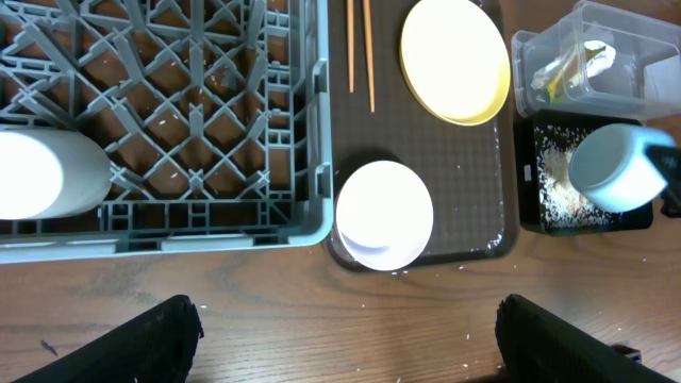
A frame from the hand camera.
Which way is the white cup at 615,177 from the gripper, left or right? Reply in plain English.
The side of the gripper that the white cup at 615,177 is on is the right.
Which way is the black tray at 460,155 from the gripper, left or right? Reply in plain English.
The side of the gripper that the black tray at 460,155 is on is the right.
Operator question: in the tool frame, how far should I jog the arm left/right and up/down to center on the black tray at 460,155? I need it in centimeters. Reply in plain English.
To center the black tray at 460,155 on the tool axis, the gripper moves 16.3 cm right and 9.4 cm down.
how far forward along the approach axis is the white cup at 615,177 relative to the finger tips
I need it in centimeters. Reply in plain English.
The along-axis distance from the fingertips to the white cup at 615,177 works out to 30.1 cm.
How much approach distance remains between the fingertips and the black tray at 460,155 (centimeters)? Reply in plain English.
The remaining forward travel before the fingers are even with the black tray at 460,155 is 38.4 cm.
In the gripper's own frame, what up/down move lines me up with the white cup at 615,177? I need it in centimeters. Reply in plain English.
The up/down offset of the white cup at 615,177 from the tool axis, in the gripper's own frame, is 9.0 cm down.
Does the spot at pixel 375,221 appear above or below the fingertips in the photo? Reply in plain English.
The spot at pixel 375,221 appears above the fingertips in the photo.
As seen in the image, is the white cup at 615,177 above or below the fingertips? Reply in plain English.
The white cup at 615,177 appears above the fingertips in the image.
